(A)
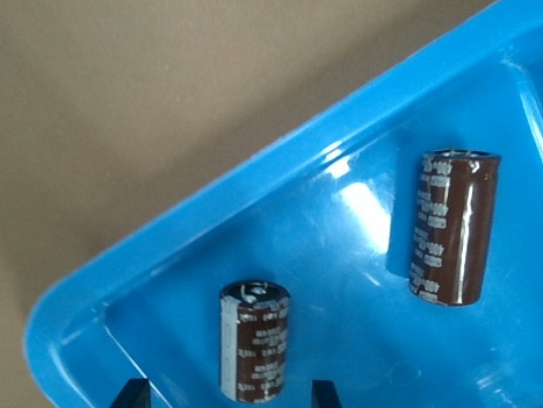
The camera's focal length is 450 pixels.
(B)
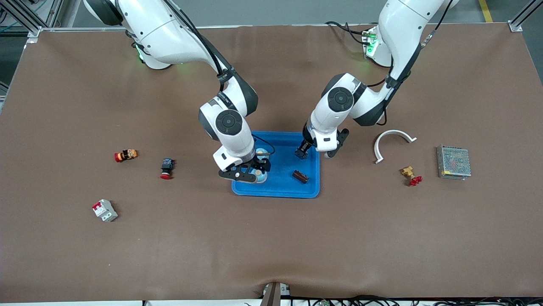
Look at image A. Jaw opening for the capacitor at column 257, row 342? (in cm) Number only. 2.8
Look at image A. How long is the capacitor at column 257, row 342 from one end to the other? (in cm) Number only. 5.3
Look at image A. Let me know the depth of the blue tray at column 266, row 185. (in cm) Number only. 16.4
